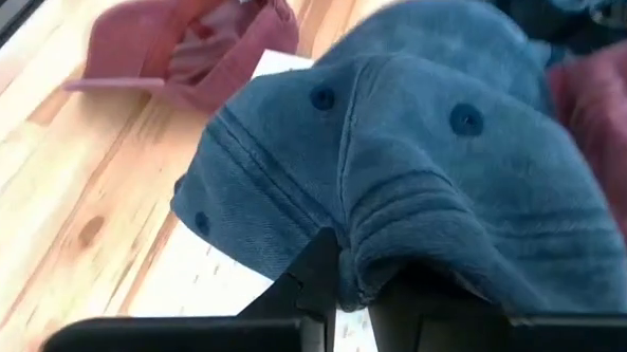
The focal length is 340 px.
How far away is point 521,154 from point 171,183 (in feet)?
1.093

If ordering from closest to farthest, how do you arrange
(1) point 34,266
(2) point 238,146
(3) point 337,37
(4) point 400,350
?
(4) point 400,350 < (2) point 238,146 < (1) point 34,266 < (3) point 337,37

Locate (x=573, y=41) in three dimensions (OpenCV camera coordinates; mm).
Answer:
(287, -148, 370)

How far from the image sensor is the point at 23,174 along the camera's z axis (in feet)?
1.203

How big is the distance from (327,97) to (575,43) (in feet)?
1.313

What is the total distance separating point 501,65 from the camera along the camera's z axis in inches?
5.16

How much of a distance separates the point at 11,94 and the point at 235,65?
311 millimetres

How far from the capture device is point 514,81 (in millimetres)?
131

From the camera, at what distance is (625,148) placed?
126 millimetres

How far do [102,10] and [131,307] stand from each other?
407mm

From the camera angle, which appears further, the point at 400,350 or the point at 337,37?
the point at 337,37

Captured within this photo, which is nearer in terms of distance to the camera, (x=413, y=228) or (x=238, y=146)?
(x=413, y=228)

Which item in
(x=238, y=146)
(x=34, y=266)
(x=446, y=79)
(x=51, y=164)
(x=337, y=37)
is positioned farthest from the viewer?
(x=337, y=37)

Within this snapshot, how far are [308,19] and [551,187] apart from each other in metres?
0.424

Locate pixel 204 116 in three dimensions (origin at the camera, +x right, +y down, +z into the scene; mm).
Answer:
(-123, -67, 389)

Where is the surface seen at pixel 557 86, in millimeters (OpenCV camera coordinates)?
(104, -38, 143)

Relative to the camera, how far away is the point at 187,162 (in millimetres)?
365

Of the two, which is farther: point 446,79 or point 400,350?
point 446,79

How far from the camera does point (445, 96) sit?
0.099 m

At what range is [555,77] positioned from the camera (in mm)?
144

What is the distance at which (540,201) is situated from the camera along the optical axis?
3.51 inches

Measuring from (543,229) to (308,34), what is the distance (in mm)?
408

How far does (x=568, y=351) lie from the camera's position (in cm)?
3.5
